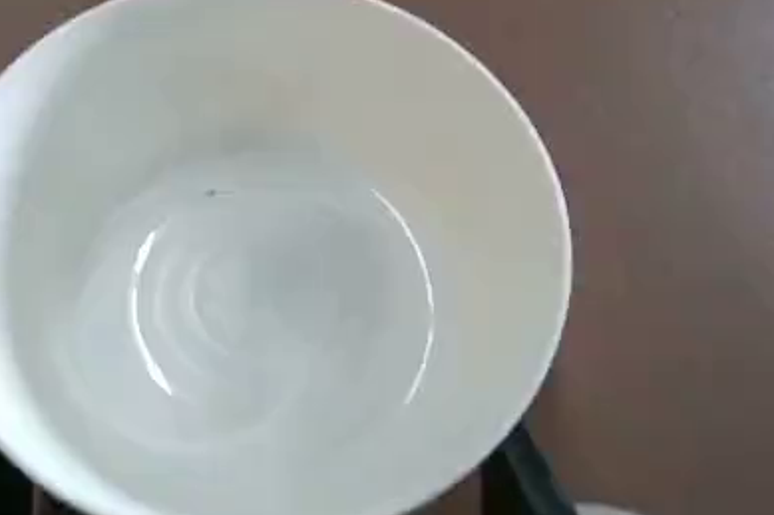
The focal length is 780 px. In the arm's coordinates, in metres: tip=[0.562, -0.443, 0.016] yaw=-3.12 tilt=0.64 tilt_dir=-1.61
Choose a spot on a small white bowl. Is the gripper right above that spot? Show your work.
Small white bowl: pixel (249, 265)
Spot straight below the gripper: (262, 438)
Gap right in the picture: about -0.004 m
Gap up in the picture: about 0.041 m
Picture right, in the arm's axes = (cos(yaw), sin(yaw)) = (cos(-3.12), sin(-3.12)) = (-1.000, -0.022)
Picture up, in the arm's axes = (-sin(yaw), cos(yaw)) = (0.022, -1.000)
Move = gap right * picture right + gap up * picture up = -0.004 * (-1.000, -0.022) + 0.041 * (0.022, -1.000) = (0.005, -0.041) m
New position = tip + move = (0.562, -0.443) + (0.005, -0.041) = (0.567, -0.484) m
Distance to move = sqrt(0.005^2 + (-0.041)^2) = 0.041 m
Lined up (within 0.02 m)? 0.041 >= 0.02, so no
